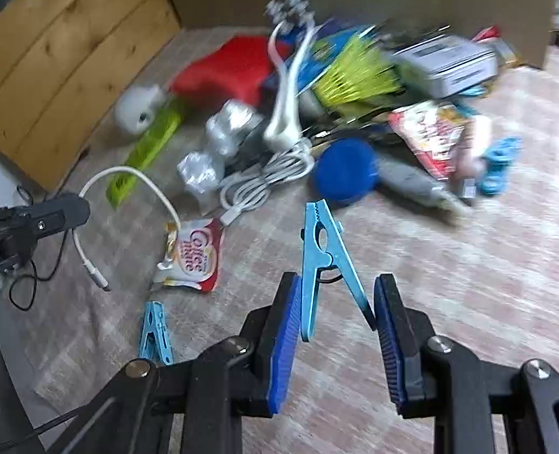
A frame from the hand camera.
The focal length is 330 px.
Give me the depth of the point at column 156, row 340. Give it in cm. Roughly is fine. 25 cm or so.
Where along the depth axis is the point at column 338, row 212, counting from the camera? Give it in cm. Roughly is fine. Approximately 25 cm.
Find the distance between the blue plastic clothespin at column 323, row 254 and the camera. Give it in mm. The depth is 126 mm.
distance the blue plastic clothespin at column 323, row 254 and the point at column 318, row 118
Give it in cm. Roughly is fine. ~17 cm
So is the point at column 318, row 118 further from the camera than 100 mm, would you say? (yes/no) yes
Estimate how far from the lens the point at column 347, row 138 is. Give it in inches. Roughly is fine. Depth: 10 in.
